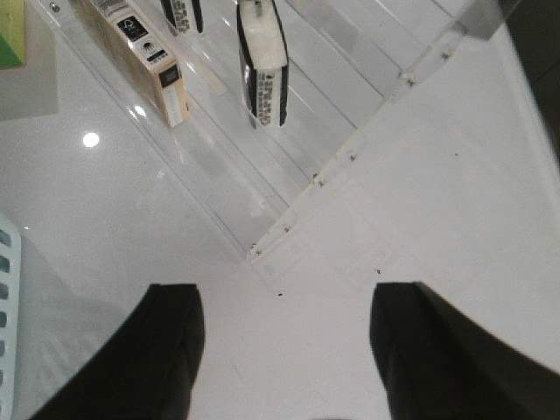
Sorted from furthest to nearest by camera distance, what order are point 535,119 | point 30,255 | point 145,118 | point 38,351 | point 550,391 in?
point 535,119, point 145,118, point 30,255, point 38,351, point 550,391

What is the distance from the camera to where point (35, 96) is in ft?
1.314

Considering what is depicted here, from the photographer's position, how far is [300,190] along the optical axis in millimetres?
392

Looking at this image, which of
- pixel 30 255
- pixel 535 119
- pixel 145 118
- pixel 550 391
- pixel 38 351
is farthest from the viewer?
pixel 535 119

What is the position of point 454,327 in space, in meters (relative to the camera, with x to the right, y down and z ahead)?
(0.037, 0.027, 0.090)

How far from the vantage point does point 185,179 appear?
0.387 m

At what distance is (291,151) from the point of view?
405 millimetres

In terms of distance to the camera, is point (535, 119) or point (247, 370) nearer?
point (247, 370)

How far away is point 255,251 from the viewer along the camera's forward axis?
0.366 metres

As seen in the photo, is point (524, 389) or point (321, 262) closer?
point (524, 389)

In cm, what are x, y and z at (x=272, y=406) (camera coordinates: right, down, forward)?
(-0.4, 15.9, 33.4)

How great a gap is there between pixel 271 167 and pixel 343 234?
0.294ft

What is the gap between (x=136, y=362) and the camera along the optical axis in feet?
0.270

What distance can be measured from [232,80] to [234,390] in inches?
11.05

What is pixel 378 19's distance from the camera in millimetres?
466

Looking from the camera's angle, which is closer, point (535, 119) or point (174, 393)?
point (174, 393)

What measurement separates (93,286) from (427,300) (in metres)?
0.313

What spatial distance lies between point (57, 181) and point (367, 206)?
27.4 cm

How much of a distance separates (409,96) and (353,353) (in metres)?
0.255

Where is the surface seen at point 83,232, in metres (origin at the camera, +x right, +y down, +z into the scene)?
(-0.163, 0.027, 0.364)

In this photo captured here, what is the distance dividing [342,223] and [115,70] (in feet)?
0.851

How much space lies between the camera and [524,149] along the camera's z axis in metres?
0.427

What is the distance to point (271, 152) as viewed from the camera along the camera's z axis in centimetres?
40.3
